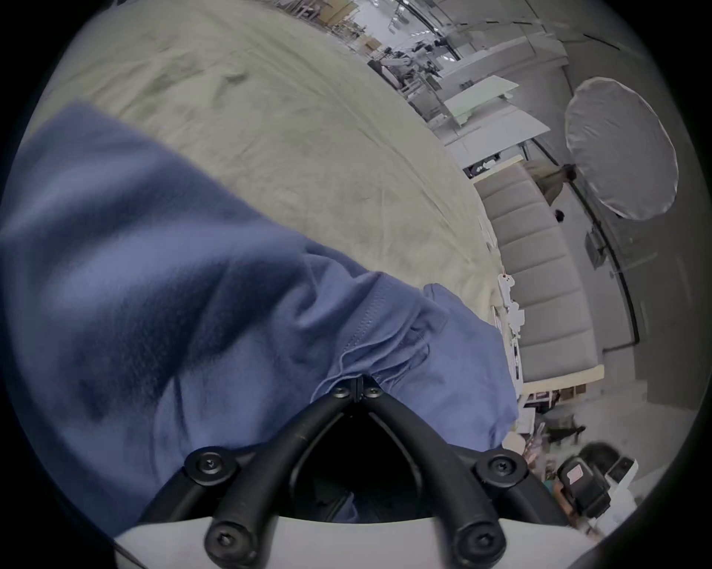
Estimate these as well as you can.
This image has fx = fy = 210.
> Tell me how far into the scene pixel (343, 150) sits, measured from the camera. Give it in cm. Just the number.
16.8
> Tell me how far into the scene pixel (485, 264) sits, measured from the camera. Give it in cm. Just the number.
50.4
> Tell me how far into the scene pixel (402, 213) sits, measured from the camera. Give it in cm. Just the number.
21.3
> Tell me how far into the scene pixel (513, 374) sits, measured from the camera. Give it in cm. Just the number.
50.7
